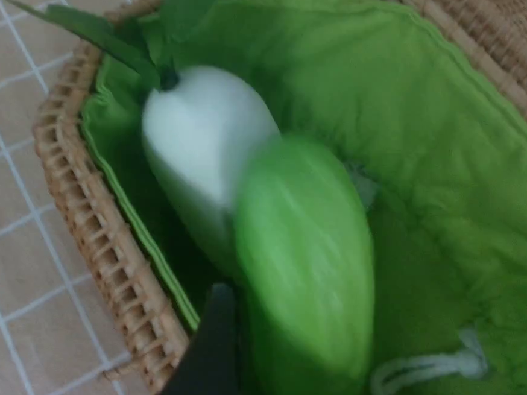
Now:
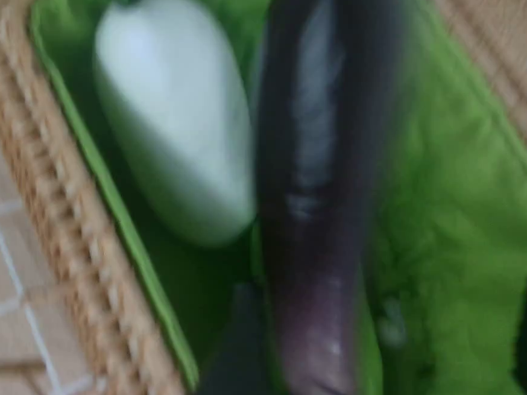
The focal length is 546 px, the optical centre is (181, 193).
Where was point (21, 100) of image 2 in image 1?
[80, 194]
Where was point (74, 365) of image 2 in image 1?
out of view
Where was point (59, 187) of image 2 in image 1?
[120, 269]
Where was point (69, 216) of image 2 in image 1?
[131, 295]
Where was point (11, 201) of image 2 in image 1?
[85, 273]
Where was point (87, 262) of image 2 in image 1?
[152, 337]
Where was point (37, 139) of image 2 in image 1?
[97, 229]
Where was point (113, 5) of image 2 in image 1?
[154, 91]
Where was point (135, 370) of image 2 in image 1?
out of view
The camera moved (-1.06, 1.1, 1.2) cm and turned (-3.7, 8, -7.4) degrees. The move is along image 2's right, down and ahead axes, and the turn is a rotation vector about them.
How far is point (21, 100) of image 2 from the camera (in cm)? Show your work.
Same point in image 1: (80, 194)
Lens distortion: small
Corrected for the turn = (80, 194) rotated by (3.7, -8, 7.4) degrees = (1, 140)
Parallax in y = 140 - 100 = 40 px
Pixels from centre = 140 - 193 = -53 px
Depth = (focal length * move down - pixels from centre * move ahead) / parallax = (546 * 1.1 - (-53) * 1.2) / 40 = (600.6 - (-63.6)) / 40 = 664.2 / 40 = 16.6 cm
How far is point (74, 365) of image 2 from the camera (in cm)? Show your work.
Same point in image 1: out of view, so can't triangulate
Depth: about 26.8 cm
